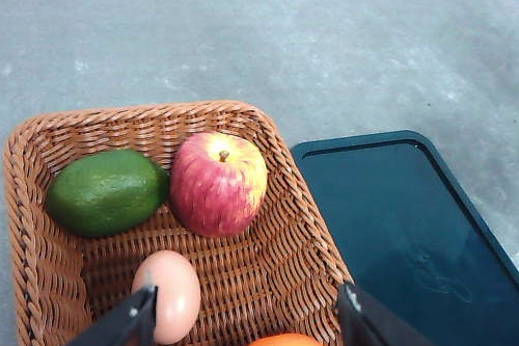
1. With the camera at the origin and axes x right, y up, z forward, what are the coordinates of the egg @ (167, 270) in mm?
(-54, -55, 300)
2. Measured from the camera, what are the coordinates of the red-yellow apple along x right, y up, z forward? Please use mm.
(-22, 8, 318)
